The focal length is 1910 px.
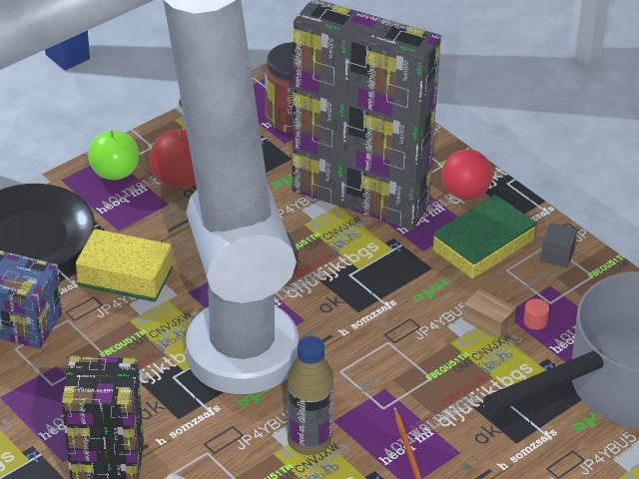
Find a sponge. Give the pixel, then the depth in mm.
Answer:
(124, 264), 2354 mm

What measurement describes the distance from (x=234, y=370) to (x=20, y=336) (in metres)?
0.271

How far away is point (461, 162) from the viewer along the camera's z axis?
97.38 inches

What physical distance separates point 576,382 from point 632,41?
1700mm

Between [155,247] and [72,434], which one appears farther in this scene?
[155,247]

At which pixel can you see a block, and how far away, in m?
(558, 244), 2.401 m

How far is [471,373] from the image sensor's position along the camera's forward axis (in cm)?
228.3

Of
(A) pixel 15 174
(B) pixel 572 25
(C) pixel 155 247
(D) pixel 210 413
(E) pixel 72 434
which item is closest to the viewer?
(E) pixel 72 434

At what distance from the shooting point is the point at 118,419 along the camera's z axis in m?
2.065

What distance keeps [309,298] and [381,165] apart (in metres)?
0.198

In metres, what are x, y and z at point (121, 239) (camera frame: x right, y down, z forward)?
(-0.248, -0.001, 2.389)

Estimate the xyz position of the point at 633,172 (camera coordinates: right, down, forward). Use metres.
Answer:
(0.581, -0.125, 3.527)

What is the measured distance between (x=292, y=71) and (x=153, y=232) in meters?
0.291

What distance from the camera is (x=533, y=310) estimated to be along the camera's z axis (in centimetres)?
232.9

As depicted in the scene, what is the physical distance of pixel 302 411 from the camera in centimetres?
213.7

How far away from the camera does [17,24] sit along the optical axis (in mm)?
1859

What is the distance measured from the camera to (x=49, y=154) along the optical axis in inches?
139.38

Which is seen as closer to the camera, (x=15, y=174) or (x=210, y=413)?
(x=210, y=413)

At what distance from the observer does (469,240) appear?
2.410 meters
